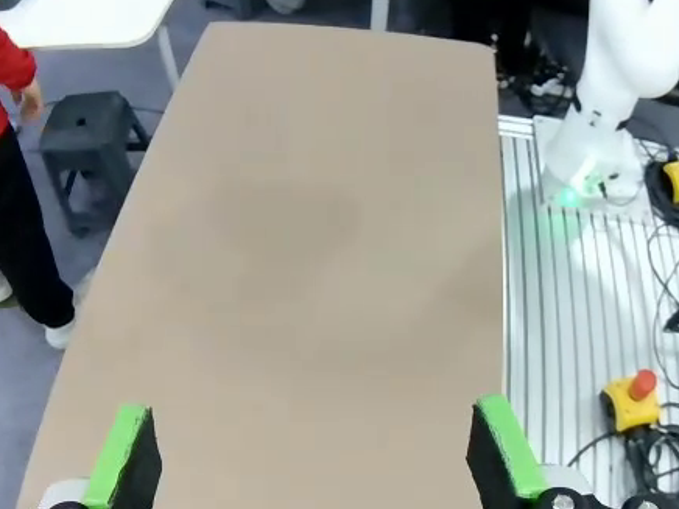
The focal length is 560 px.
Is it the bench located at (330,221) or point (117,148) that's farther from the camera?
Looks like point (117,148).

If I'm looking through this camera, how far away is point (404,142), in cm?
It's roughly 93.7 cm from the lens.

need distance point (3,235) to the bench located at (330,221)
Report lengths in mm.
Approximately 835 mm.

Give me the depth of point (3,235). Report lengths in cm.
The depth is 116.3 cm.

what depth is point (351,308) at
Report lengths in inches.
It's about 30.3 in away.

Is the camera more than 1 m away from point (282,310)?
No

